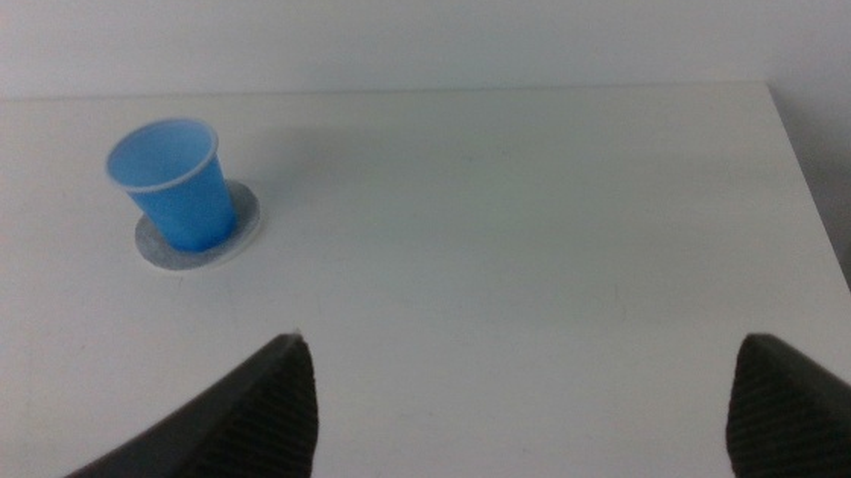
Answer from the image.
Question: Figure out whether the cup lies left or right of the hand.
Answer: Left.

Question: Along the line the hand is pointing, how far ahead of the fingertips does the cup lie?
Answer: 351 mm.

